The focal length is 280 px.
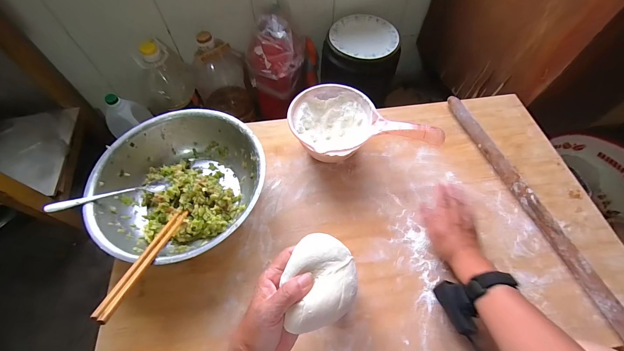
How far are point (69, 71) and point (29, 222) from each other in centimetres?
43.8

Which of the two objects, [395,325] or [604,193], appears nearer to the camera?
[395,325]

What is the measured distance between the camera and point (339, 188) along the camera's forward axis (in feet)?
1.72

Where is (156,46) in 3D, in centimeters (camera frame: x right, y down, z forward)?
(-40.0, -33.1, 70.9)

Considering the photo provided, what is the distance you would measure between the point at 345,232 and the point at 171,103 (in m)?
0.74

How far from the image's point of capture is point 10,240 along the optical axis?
77.5cm

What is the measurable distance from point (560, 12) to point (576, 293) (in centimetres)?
51.8

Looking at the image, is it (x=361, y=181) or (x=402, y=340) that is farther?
(x=361, y=181)

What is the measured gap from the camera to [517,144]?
56.9cm

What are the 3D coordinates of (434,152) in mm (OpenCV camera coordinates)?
(248, -47, 558)

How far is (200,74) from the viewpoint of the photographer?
786 millimetres

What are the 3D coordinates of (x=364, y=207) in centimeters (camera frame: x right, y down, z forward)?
(9.6, 5.9, 50.2)

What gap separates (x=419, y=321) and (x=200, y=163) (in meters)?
0.47

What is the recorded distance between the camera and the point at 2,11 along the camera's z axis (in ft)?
2.04

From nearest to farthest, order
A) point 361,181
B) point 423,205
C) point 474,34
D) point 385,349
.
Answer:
point 385,349, point 423,205, point 361,181, point 474,34

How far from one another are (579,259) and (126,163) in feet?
2.50

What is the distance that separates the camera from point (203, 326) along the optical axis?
407 millimetres

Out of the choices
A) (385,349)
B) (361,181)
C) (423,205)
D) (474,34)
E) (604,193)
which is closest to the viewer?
(385,349)

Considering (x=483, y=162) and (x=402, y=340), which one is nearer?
(x=402, y=340)

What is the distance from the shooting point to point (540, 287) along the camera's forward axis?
428 mm

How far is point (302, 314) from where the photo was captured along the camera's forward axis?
259 millimetres

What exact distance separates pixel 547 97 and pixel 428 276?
2.451 feet

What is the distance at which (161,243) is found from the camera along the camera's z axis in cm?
40.7
